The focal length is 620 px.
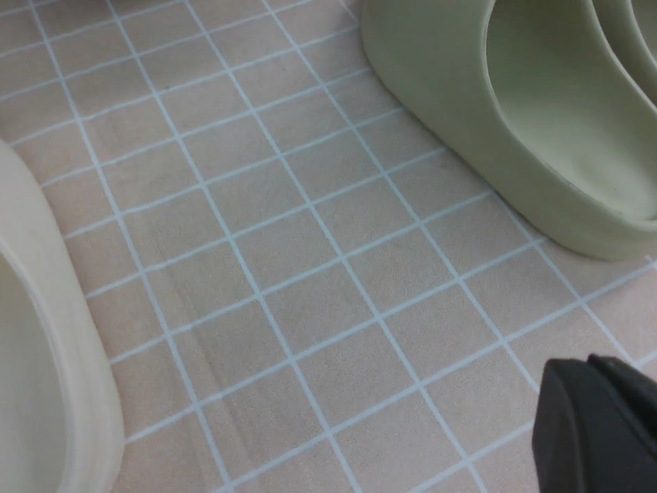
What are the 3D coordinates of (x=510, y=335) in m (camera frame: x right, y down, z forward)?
(0.089, 0.044, 0.302)

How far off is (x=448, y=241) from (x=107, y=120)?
0.22m

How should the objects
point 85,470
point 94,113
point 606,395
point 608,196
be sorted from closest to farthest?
1. point 606,395
2. point 85,470
3. point 608,196
4. point 94,113

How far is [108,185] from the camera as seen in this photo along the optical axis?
35.3 centimetres

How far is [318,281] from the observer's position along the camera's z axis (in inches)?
12.57

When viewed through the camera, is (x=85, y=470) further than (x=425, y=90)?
No

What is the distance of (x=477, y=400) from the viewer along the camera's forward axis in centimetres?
28.5

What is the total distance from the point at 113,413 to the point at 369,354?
0.12m

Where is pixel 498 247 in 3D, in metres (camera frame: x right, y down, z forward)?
(0.091, 0.001, 0.329)

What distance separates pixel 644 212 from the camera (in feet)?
1.05

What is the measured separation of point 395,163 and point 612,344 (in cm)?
15.2

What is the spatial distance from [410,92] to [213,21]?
15.4 cm

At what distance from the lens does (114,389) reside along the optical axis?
278 millimetres

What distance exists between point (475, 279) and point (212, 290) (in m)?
0.14

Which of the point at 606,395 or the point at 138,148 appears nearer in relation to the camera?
the point at 606,395

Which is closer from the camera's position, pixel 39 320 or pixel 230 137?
pixel 39 320

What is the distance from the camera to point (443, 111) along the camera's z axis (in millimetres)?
351

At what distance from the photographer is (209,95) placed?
0.39 meters

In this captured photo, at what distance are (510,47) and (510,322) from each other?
6.97 inches

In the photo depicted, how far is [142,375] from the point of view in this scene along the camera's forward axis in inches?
11.53

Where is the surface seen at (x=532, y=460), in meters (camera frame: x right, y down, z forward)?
(0.090, 0.094, 0.270)

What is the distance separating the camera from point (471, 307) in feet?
1.02

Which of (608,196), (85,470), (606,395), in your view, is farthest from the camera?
(608,196)
